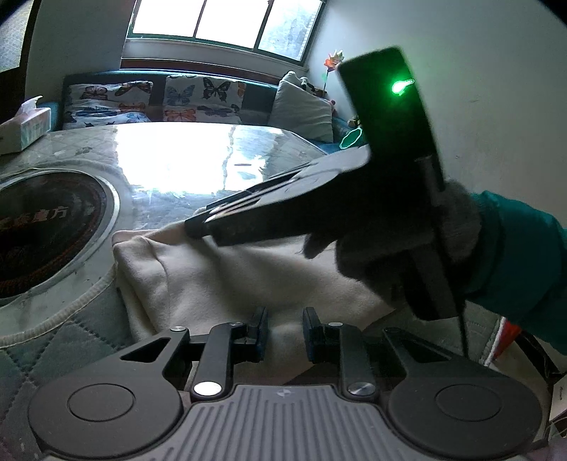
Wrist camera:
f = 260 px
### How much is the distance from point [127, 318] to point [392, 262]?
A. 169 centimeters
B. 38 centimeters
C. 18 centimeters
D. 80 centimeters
C

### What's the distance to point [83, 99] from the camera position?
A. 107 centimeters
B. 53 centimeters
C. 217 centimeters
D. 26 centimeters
A

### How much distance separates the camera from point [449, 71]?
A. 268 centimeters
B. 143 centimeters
B

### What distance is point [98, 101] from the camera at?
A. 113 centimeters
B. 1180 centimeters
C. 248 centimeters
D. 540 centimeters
A

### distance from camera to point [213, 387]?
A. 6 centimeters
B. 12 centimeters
A

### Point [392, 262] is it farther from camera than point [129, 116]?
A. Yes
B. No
B

